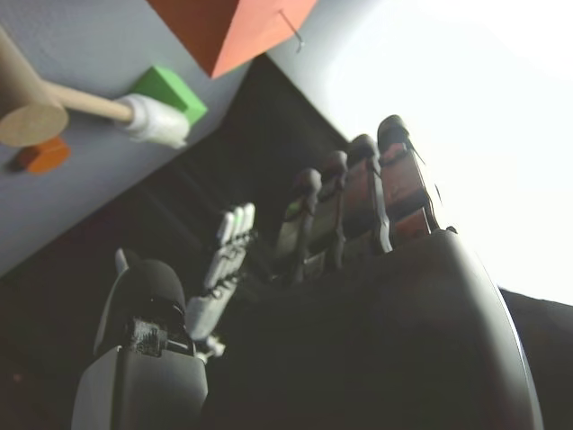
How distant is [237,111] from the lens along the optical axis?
3.111ft

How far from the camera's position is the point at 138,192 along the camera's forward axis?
2.877ft

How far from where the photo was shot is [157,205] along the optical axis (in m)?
0.899

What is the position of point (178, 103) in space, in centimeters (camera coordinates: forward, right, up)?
(38.9, -13.5, 13.9)

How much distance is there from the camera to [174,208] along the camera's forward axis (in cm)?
91.9

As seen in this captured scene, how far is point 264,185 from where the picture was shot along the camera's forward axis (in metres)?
0.961

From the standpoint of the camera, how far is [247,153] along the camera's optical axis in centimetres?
95.8

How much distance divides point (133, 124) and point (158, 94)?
0.327ft

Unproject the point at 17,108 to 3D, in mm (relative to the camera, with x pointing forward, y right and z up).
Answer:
(170, -147, 58)

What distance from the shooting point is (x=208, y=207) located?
0.967 metres

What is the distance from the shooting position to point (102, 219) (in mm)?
848

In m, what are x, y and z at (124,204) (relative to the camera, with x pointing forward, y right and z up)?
(0.864, -0.451, 0.028)

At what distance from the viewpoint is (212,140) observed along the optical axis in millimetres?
977

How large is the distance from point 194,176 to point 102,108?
0.691 m

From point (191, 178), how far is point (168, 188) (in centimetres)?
7.2
